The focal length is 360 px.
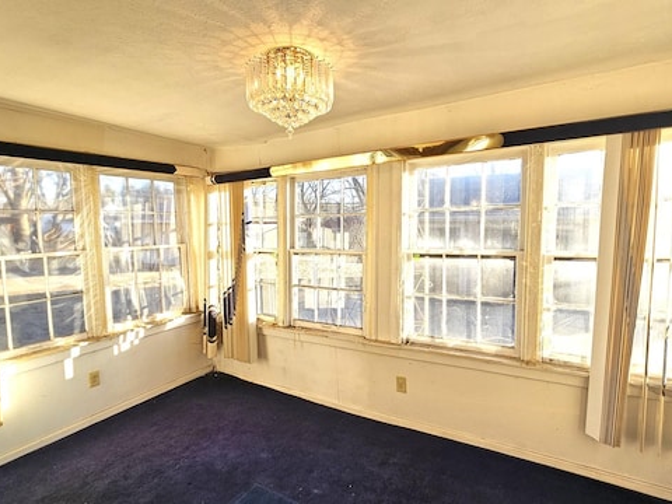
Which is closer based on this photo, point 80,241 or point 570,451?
point 570,451

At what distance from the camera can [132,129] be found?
3.06m

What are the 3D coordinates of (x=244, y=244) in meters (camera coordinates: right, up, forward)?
(-0.87, 0.08, 3.44)

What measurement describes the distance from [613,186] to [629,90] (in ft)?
1.80

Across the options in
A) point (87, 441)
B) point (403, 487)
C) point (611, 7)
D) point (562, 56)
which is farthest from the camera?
point (87, 441)

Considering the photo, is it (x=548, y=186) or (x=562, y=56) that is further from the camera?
(x=548, y=186)

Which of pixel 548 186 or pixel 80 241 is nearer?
pixel 548 186

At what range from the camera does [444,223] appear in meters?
2.56

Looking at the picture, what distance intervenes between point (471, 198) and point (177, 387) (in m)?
3.20

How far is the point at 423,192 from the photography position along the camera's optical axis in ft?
8.64

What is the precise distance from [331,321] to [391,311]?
64cm

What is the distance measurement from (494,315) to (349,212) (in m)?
1.35

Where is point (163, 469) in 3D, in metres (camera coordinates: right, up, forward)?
(-1.12, -1.41, 2.34)

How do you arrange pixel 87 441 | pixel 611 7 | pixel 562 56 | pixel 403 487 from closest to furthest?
1. pixel 611 7
2. pixel 562 56
3. pixel 403 487
4. pixel 87 441

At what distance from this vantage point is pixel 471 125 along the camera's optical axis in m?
2.39

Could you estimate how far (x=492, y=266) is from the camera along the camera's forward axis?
2.41m

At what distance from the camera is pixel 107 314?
3.02 meters

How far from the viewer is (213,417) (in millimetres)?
2969

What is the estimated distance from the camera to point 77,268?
2837mm

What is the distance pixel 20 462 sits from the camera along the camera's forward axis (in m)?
2.44

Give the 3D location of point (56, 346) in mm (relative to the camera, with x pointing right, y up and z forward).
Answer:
(-2090, -707, 2719)

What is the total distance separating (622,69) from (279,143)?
248cm

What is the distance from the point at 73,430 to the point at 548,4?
3903 millimetres
